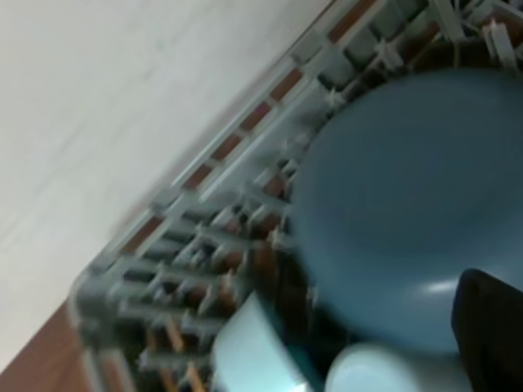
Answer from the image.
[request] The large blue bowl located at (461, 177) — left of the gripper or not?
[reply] No
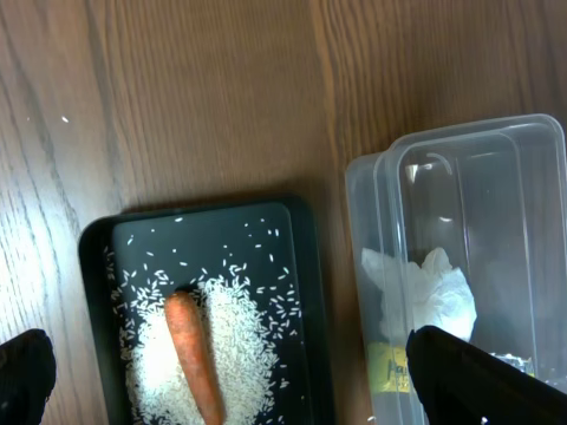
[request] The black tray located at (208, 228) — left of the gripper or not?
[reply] Yes
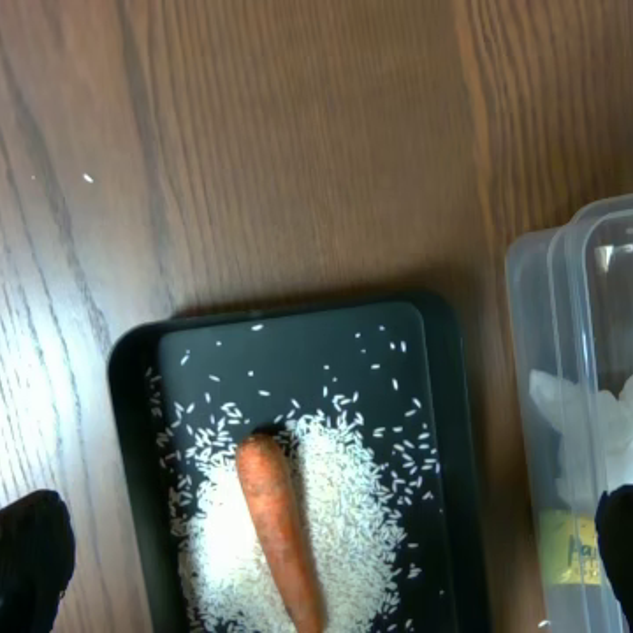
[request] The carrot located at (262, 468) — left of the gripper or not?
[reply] Yes
